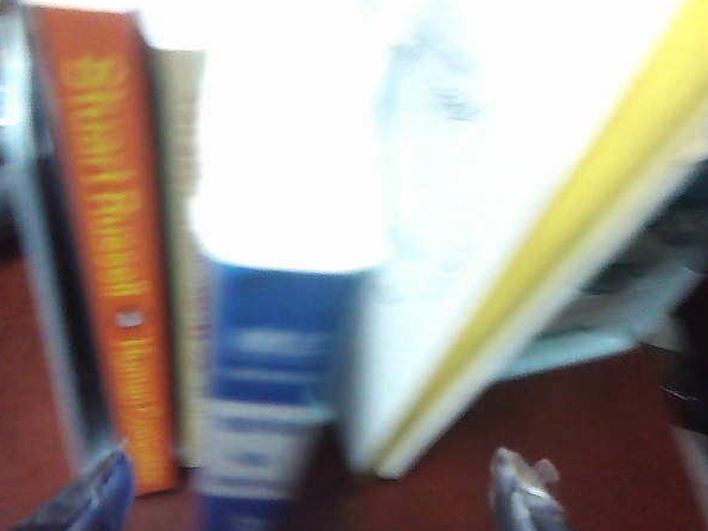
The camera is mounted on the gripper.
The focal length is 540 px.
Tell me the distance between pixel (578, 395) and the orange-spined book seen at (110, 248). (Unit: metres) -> 0.307 metres
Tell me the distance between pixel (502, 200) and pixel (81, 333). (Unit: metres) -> 0.157 metres
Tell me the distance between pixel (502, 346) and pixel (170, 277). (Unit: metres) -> 0.130 metres
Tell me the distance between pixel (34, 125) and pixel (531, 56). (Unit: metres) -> 0.142 metres
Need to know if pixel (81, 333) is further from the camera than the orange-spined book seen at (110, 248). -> yes
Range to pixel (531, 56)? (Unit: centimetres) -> 16.1 centimetres
